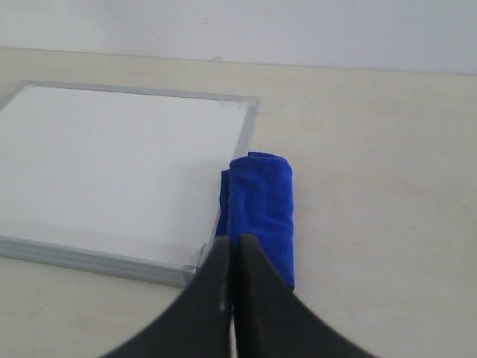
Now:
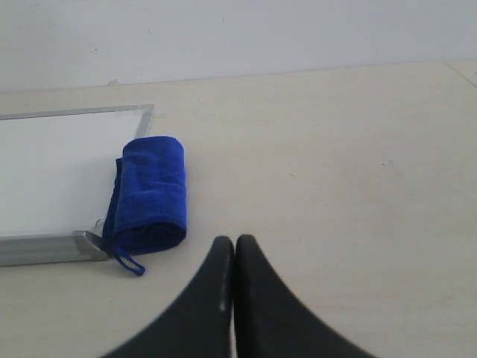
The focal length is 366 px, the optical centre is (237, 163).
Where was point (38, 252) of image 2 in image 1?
[148, 273]
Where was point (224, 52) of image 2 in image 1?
[345, 42]
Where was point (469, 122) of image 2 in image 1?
out of view
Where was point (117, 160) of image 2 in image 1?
[223, 172]
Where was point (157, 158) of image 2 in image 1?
[266, 186]
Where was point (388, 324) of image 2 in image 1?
out of view
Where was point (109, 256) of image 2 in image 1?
hidden
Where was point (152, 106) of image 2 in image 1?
[258, 100]
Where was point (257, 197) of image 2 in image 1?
[369, 249]
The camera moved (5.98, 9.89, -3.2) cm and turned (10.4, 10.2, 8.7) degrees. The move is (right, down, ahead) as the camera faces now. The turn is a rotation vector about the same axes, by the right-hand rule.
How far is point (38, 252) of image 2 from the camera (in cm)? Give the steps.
In image 1: (148, 273)
Lens distortion: small
With the camera's turn undone = (148, 273) rotated by (-10.4, -10.2, -8.7) degrees = (91, 380)
Parallax in y = 380 − 252 = 128 px
Pixels from centre = 380 − 163 = 217 px
Depth = (focal length × move down − pixels from centre × move ahead) / parallax = (366 × 9.89 − 217 × (-3.2)) / 128 = (3619.74 − (-694.4)) / 128 = 4314.14 / 128 = 33.7 cm
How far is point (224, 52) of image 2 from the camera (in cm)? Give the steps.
In image 1: (345, 42)
Lens distortion: small
With the camera's turn undone = (345, 42) rotated by (-10.4, -10.2, -8.7) degrees = (261, 106)
Parallax in y = 106 − 52 = 54 px
Pixels from centre = 106 − 163 = -57 px
Depth = (focal length × move down − pixels from centre × move ahead) / parallax = (366 × 9.89 − (-57) × (-3.2)) / 54 = (3619.74 − 182.4) / 54 = 3437.34 / 54 = 63.7 cm
